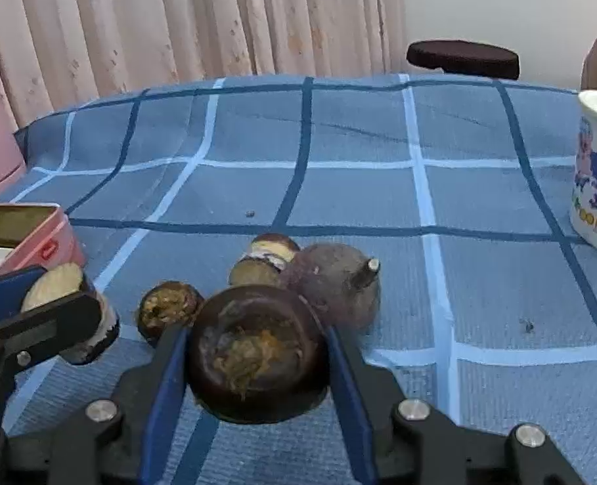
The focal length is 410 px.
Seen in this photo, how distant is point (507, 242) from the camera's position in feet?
0.81

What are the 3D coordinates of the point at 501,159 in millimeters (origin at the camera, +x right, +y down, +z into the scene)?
(187, -74, 329)

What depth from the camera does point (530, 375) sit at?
164mm

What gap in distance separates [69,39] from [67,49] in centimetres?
3.0

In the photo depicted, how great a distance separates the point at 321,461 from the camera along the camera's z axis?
145 mm

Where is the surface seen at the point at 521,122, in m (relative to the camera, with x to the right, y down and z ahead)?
(0.219, -0.113, 0.335)

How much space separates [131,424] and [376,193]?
0.27 metres

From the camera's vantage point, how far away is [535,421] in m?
0.14

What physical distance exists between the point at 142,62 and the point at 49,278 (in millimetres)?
1257

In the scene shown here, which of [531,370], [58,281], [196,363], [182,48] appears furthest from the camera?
[182,48]

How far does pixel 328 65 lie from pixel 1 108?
67.62 inches

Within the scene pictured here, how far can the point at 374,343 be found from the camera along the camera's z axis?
19.3cm

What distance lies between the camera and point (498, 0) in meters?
1.84

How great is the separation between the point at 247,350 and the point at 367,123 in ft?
1.04

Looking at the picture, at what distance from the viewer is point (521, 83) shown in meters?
0.36

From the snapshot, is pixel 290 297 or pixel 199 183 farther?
pixel 199 183

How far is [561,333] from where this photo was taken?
0.591ft

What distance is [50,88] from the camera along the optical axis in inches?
37.30

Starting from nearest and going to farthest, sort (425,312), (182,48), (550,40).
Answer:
(425,312)
(182,48)
(550,40)

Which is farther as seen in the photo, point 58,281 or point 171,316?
point 171,316

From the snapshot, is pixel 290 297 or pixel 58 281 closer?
pixel 290 297

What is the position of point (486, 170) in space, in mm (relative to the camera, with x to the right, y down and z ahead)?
(165, -61, 321)

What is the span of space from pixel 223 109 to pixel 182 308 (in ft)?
0.91
